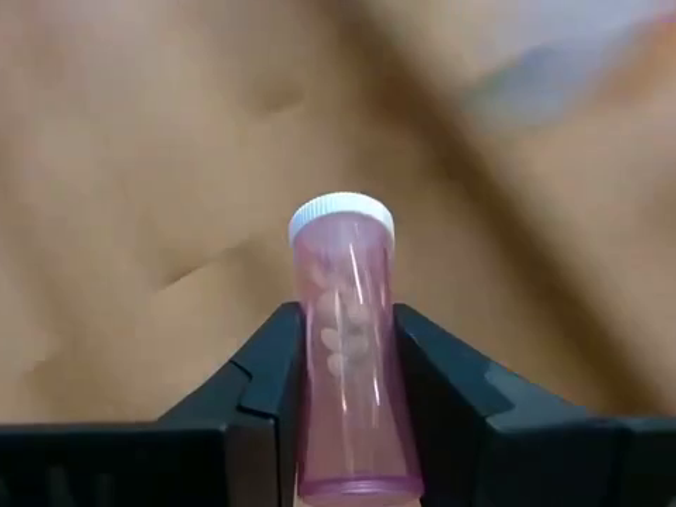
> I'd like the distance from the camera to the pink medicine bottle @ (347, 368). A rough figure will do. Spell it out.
Nine centimetres
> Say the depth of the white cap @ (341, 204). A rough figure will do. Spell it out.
Eleven centimetres
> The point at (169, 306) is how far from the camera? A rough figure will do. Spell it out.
Eighteen centimetres
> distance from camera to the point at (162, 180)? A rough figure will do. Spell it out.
Nineteen centimetres
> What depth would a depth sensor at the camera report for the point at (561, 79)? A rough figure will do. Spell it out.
Twenty-two centimetres
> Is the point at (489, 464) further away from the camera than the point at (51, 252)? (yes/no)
No
